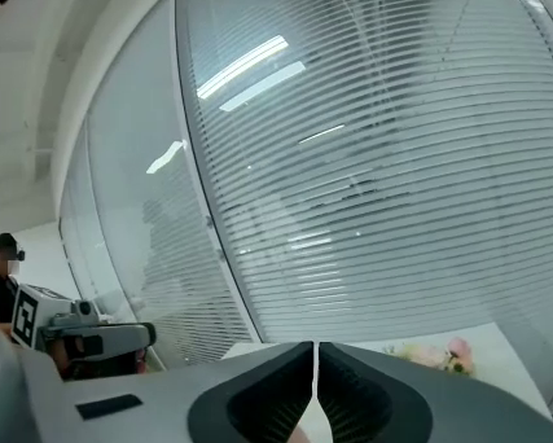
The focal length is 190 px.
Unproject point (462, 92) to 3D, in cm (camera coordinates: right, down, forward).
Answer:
(35.9, -29.0, 25.8)

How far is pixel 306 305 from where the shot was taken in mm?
506

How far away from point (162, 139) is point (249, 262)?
0.55 meters

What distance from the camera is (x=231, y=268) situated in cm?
59.4

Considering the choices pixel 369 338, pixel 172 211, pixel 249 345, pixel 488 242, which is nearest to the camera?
pixel 488 242

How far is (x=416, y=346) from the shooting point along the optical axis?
31.5cm

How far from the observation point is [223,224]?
23.63 inches

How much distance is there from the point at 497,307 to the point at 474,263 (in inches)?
5.76

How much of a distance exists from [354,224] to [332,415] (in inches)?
15.23

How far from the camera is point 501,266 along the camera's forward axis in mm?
247

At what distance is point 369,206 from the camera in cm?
39.2

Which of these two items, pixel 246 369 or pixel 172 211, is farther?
pixel 172 211

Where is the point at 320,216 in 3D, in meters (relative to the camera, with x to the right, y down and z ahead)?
(0.102, -0.012, 0.451)

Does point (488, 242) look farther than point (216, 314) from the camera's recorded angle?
No

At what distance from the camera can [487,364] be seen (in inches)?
6.80

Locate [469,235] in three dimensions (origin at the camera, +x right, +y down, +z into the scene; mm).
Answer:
(400, 15, 287)

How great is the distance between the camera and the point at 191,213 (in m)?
0.65

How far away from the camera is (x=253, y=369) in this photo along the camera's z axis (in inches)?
2.66

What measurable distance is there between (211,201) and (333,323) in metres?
0.50

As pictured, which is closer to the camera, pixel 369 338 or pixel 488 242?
pixel 488 242

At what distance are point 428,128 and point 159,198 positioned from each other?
2.820 ft

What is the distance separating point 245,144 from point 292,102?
0.16 meters

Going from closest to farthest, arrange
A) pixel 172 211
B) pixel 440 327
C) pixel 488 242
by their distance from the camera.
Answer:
pixel 488 242 < pixel 440 327 < pixel 172 211
